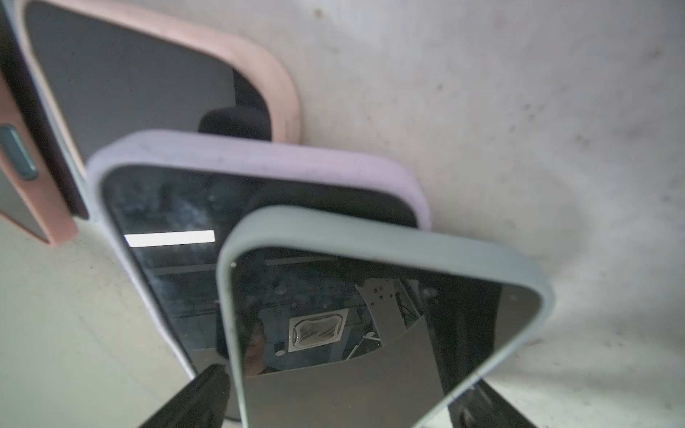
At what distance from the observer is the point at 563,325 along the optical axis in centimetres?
6.4

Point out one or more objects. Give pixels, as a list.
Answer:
- pale green case (386, 239)
- lilac-cased phone (259, 159)

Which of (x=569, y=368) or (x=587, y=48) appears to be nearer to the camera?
(x=587, y=48)

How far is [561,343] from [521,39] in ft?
0.239

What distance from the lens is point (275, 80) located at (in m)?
0.054

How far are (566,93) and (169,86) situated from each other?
82mm

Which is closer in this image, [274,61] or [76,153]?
[274,61]

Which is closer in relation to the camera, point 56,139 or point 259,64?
point 259,64

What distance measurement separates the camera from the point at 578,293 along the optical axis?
0.192 feet

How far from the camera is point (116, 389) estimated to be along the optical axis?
125 mm

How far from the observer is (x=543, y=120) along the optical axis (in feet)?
0.147

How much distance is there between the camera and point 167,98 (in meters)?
0.061

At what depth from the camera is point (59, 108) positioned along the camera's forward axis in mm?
71

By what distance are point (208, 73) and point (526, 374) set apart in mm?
121

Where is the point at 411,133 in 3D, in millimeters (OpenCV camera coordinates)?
(15, -16, 53)

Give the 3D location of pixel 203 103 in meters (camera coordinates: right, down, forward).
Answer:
(-0.034, -0.025, 0.059)

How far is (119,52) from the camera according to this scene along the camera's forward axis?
5.8 centimetres

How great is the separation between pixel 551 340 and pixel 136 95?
127 millimetres
